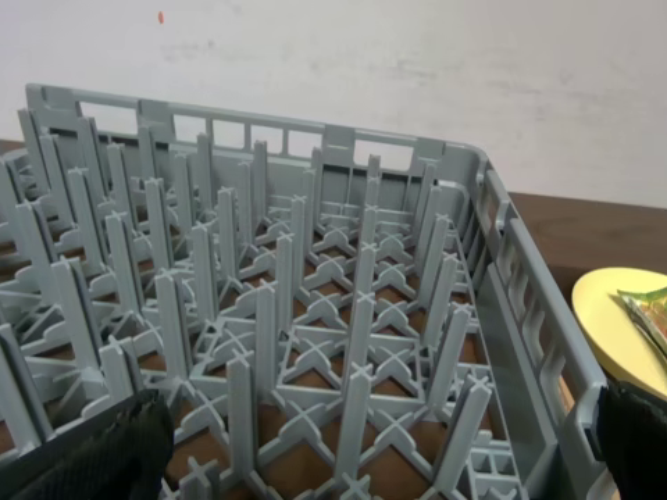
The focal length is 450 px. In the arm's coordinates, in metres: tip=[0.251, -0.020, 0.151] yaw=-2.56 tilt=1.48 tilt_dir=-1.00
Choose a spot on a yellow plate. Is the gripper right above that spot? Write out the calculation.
Yellow plate: at (630, 359)
Where the gripper would land: below the image
Gap right in the image ~ 0.227 m
Gap up in the image ~ 0.199 m
Image right, in the arm's axes = (cos(yaw), sin(yaw)) = (cos(-2.56), sin(-2.56)) = (-0.836, -0.549)
Image up, in the arm's axes = (-sin(yaw), cos(yaw)) = (0.549, -0.836)
Move = gap right * image right + gap up * image up = 0.227 * (-0.836, -0.549) + 0.199 * (0.549, -0.836) = (-0.081, -0.291) m
New position = tip + move = (0.251, -0.020) + (-0.081, -0.291) = (0.170, -0.311) m
Distance to move = sqrt((-0.081)**2 + (-0.291)**2) = 0.302 m
Lined up (within 0.02 m)? 0.302 >= 0.02, so no
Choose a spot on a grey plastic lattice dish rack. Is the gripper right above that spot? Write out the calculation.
Grey plastic lattice dish rack: at (311, 289)
Where the gripper would land: below the image
Gap right in the image ~ -0.033 m
Gap up in the image ~ 0.244 m
Image right, in the arm's axes = (cos(yaw), sin(yaw)) = (cos(-2.56), sin(-2.56)) = (-0.836, -0.549)
Image up, in the arm's axes = (-sin(yaw), cos(yaw)) = (0.549, -0.836)
Move = gap right * image right + gap up * image up = -0.033 * (-0.836, -0.549) + 0.244 * (0.549, -0.836) = (0.162, -0.186) m
New position = tip + move = (0.251, -0.020) + (0.162, -0.186) = (0.413, -0.206) m
Distance to move = sqrt(0.162**2 + (-0.186)**2) = 0.247 m
Lined up (within 0.02 m)? 0.247 >= 0.02, so no
